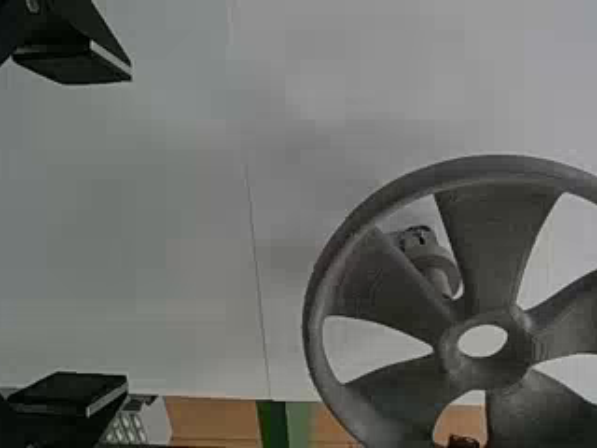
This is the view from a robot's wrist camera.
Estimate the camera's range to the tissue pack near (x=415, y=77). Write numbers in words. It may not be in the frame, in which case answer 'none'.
none
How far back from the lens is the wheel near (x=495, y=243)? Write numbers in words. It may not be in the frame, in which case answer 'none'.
Twenty-eight centimetres
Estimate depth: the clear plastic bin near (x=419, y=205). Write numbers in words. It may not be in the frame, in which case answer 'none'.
none
